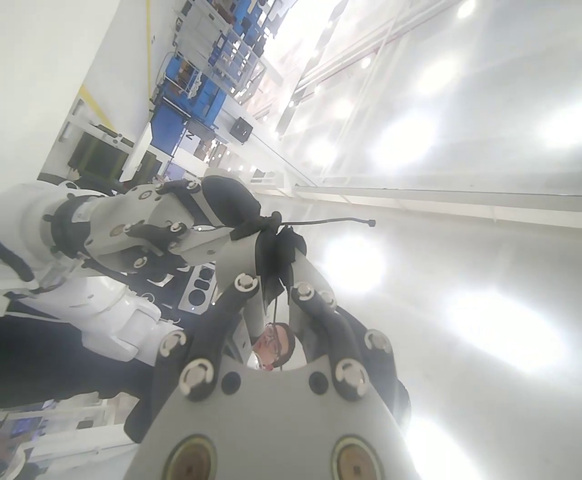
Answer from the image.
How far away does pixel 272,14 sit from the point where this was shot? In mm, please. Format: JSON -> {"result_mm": 3862}
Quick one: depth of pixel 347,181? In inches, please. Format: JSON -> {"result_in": 212.1}
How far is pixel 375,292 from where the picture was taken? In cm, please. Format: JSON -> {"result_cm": 418.4}
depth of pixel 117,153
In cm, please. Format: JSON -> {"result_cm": 229.5}
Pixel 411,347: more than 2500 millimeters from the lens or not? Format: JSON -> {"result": true}
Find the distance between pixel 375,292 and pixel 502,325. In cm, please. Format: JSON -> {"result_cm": 176.2}
